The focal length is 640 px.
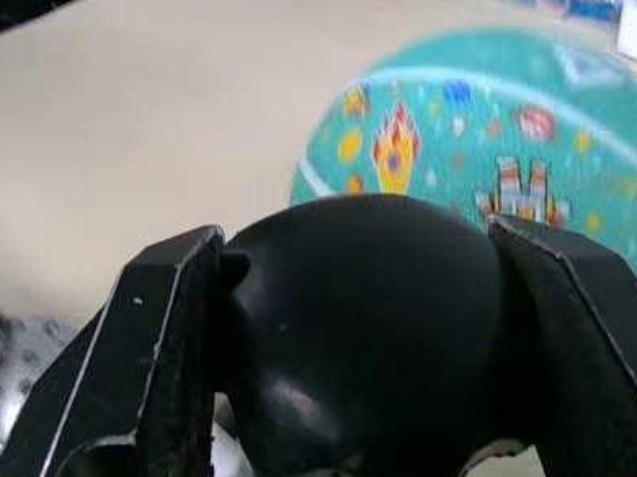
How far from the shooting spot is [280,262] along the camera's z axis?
87 mm

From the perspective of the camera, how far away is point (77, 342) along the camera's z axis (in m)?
0.066

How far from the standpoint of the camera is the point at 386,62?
275 millimetres

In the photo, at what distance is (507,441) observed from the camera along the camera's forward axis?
3.09 inches

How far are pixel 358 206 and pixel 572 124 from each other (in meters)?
0.161

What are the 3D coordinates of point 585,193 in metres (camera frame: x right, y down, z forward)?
(0.091, -0.016, 0.222)

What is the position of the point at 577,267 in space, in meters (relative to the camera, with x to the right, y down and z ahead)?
(0.030, 0.003, 0.075)

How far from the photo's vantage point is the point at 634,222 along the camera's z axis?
22.8cm

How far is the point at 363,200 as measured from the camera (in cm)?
9.8

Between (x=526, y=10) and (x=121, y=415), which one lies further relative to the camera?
(x=526, y=10)

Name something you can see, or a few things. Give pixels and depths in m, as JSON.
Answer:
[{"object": "rounded black handle", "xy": [368, 348], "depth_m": 0.076}]

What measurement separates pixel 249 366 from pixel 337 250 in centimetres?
1.9

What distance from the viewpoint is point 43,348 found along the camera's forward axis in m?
0.258

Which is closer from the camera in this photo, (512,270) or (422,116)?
(512,270)

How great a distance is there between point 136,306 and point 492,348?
4.2cm

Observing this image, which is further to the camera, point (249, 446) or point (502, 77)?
point (502, 77)

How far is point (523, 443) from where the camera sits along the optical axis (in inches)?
3.19

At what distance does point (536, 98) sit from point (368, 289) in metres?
0.178
